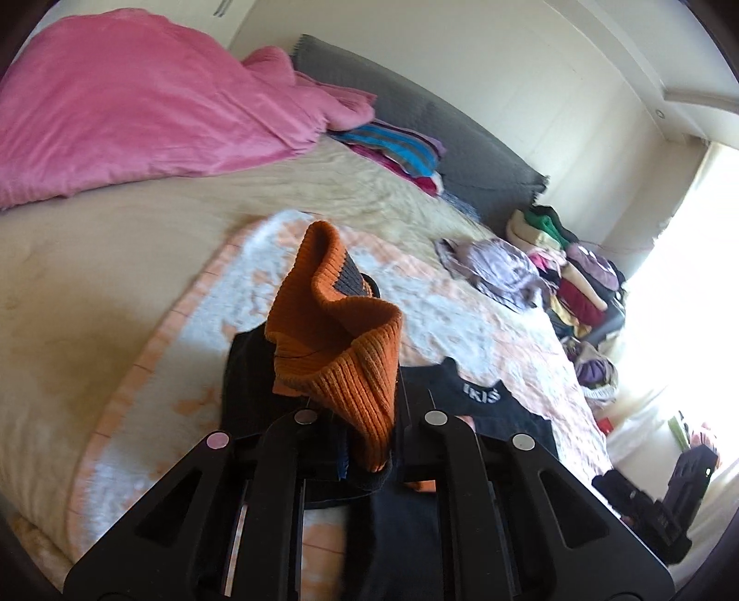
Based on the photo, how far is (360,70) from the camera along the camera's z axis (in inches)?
61.69

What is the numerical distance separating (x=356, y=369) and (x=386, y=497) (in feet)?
0.680

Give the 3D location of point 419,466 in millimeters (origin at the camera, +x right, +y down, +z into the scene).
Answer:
(12, 42, 60)

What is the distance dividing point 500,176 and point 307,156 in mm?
1506

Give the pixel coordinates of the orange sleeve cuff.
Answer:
[337, 338]

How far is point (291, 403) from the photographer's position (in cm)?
13.6

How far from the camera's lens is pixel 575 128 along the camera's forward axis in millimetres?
1637

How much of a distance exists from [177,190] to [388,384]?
1.715ft

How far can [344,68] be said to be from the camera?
1.554 m

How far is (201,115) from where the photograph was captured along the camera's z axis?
15.27 inches

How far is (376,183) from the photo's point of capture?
112.7cm

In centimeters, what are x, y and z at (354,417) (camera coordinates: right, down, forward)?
(-0.4, 3.2, 7.0)

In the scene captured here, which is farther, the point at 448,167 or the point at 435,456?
the point at 448,167

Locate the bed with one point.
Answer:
(93, 259)

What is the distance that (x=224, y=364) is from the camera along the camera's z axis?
0.794 ft

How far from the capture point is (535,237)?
1603 millimetres

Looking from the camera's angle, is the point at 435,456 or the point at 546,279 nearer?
the point at 435,456

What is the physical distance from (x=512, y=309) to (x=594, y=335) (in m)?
1.382

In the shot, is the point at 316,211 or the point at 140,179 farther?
the point at 316,211
